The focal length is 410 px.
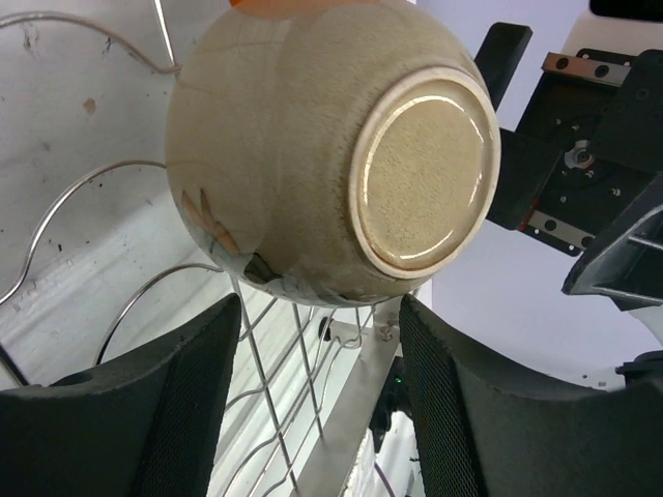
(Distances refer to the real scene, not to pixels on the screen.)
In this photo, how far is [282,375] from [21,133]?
0.248 m

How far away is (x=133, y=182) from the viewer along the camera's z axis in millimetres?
177

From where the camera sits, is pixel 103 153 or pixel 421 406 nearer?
pixel 421 406

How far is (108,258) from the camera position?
17.1 cm

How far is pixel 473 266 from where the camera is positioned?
0.829 meters

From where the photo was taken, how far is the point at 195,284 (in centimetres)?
22.2

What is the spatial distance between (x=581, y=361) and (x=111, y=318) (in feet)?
2.990

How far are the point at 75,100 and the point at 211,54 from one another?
76 millimetres

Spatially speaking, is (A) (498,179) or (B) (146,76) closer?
(B) (146,76)

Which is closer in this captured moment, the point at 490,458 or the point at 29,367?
the point at 490,458

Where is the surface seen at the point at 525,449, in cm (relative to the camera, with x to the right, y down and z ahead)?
(2.6, 2.7, 5.5)

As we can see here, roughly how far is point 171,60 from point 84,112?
0.053 metres

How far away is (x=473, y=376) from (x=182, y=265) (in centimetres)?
17.5

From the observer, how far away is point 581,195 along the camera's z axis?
0.209m

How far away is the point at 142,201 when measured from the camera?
18.3cm

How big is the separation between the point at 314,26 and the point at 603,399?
0.096 meters

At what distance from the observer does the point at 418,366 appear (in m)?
0.111

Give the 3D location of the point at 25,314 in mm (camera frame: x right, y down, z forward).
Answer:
(-112, 22, 143)

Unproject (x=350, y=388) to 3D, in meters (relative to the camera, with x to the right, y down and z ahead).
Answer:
(0.010, 0.111, 0.326)

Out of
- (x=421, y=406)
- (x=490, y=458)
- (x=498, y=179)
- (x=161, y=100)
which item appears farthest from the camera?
(x=498, y=179)

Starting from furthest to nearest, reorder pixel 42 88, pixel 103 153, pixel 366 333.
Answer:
pixel 366 333, pixel 103 153, pixel 42 88

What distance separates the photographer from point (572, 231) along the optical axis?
21.0 centimetres

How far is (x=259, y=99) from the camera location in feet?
0.321
